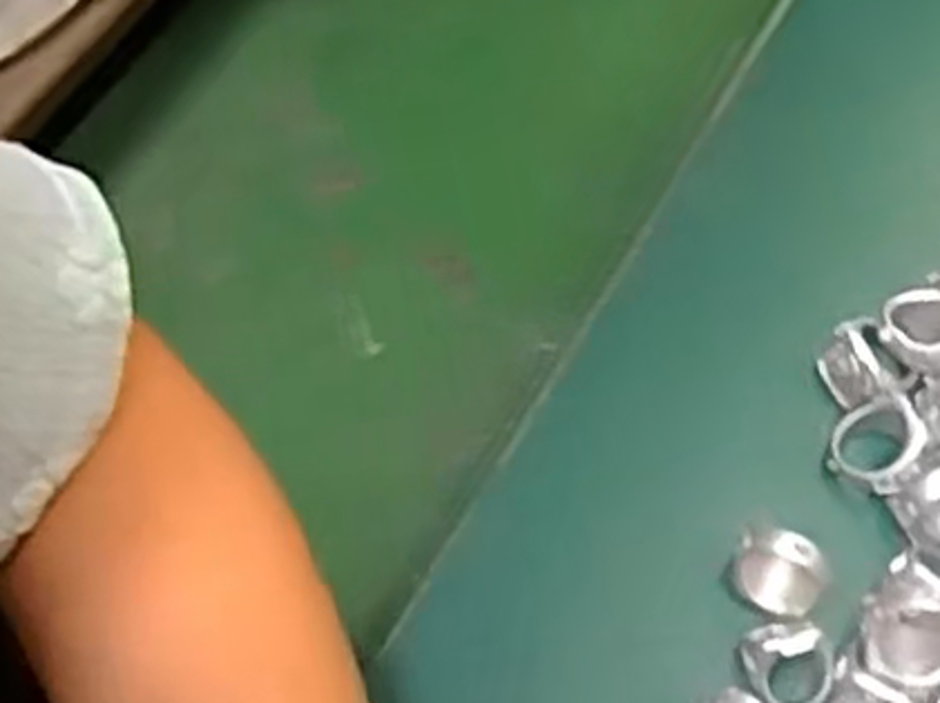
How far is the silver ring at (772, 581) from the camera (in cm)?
41.3
